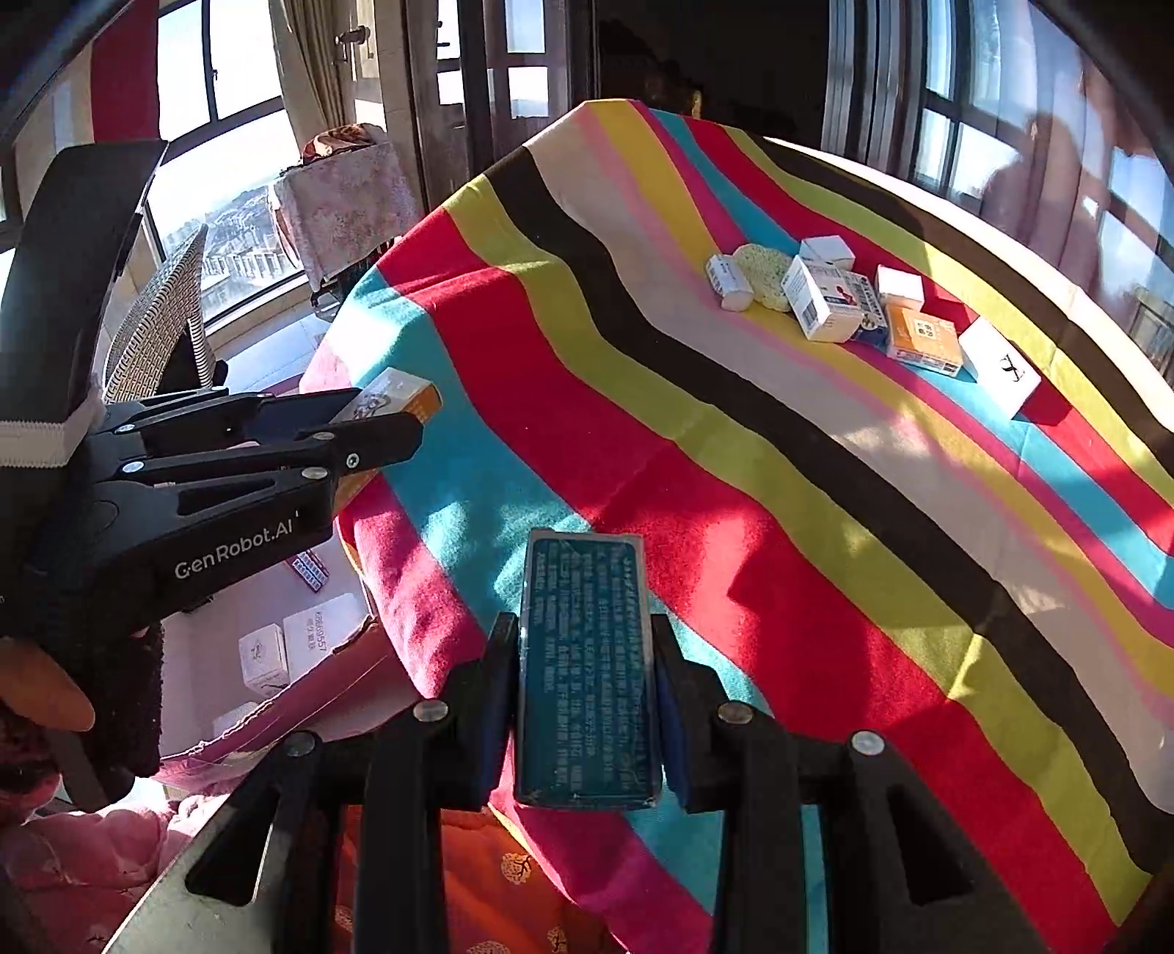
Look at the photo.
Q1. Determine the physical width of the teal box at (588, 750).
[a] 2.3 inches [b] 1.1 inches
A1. [b]

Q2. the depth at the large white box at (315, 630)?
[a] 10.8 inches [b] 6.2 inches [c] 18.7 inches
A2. [a]

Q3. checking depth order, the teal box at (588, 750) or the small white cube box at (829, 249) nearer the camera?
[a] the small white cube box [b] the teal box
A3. [b]

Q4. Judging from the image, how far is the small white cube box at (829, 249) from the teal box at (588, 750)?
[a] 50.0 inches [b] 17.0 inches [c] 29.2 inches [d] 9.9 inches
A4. [b]

